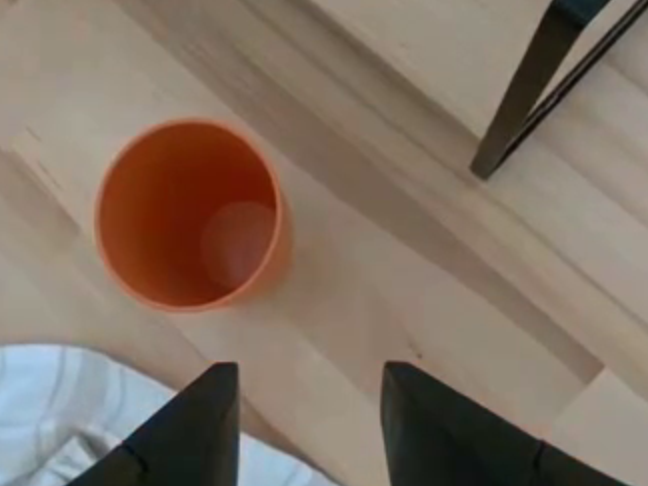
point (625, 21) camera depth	338 mm
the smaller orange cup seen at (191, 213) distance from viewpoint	336 mm
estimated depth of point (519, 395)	333 mm
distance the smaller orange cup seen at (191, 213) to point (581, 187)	198 mm
